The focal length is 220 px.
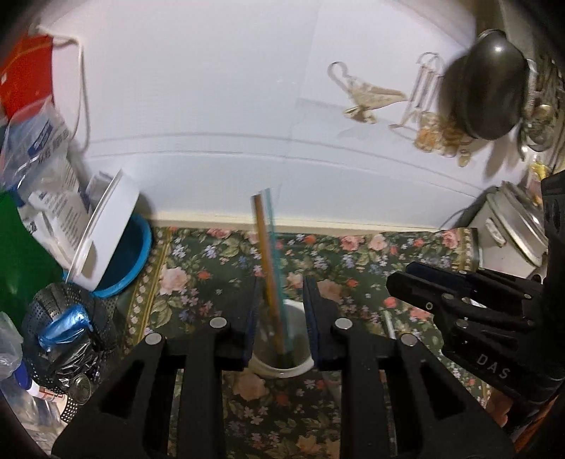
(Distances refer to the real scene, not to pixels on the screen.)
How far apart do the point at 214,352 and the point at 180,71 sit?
0.989 ft

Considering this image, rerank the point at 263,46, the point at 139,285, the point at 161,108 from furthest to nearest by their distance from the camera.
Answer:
1. the point at 139,285
2. the point at 161,108
3. the point at 263,46

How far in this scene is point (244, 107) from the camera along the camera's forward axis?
25.6 cm

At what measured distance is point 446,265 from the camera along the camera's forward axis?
1.311 feet

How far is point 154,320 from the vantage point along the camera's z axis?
266 mm

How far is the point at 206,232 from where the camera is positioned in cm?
38.8

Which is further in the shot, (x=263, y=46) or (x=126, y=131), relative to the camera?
(x=126, y=131)

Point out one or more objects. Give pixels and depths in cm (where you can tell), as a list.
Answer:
- white appliance [509,226]
- floral tablecloth [353,254]: 42.4 cm
- yellow-handled utensil [267,254]: 21.7 cm
- tilted white tub [105,232]: 18.8 cm
- perforated metal strainer [59,324]
- white cup [282,373]: 18.1 cm

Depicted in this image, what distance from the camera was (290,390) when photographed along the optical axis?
0.24 meters

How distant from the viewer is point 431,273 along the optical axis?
0.13 m

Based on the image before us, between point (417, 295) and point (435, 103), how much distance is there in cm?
33.3

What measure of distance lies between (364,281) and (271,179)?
25.6 cm

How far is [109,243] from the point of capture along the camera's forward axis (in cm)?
19.3

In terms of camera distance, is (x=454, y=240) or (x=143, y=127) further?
(x=454, y=240)

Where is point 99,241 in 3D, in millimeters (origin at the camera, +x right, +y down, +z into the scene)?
(-210, 16, 181)

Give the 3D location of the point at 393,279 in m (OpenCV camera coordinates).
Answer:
(0.075, 0.035, 0.131)

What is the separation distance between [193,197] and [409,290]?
0.35m

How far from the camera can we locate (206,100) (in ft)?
0.79
